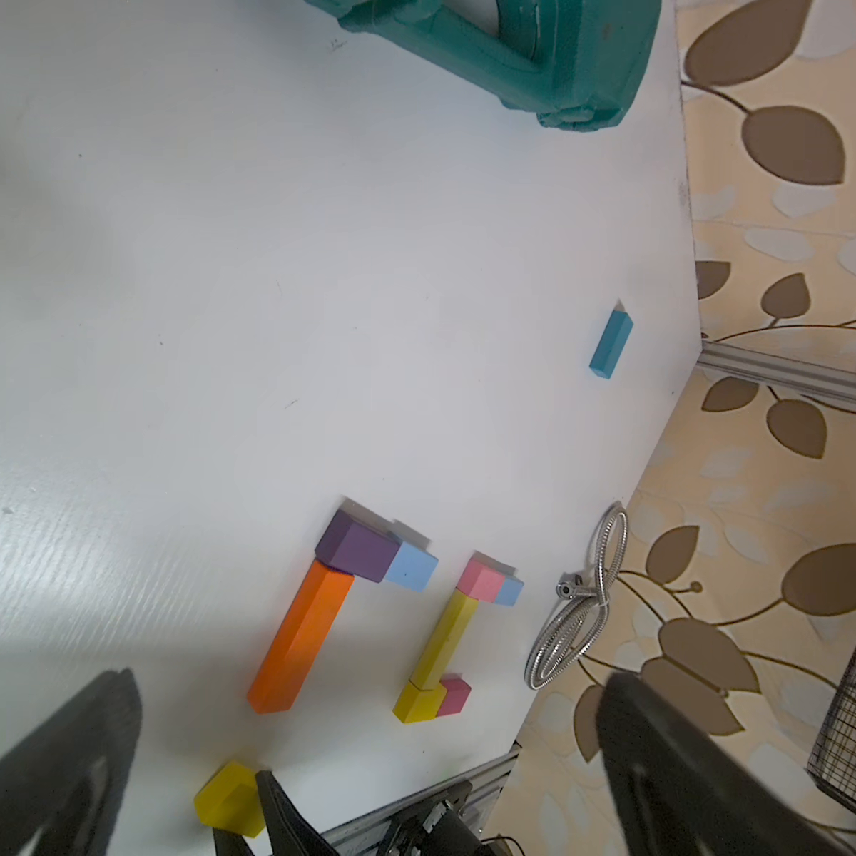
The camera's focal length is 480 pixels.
The yellow block located at (232, 803) sits on which side of the fingers, left or right?
A) right
B) left
=> B) left
Should the TCP slide left or right to align with the magenta block located at (455, 695)?
A) left
B) right
=> B) right
In the wrist camera, up or down from the end effector centerline, how far is the yellow block located at (232, 803)?
A) up 234 mm
B) down 234 mm
=> B) down 234 mm
How far ahead of your fingertips is the magenta block located at (455, 695), counting only the way the gripper faces?
A) 132 mm
B) 255 mm
=> B) 255 mm
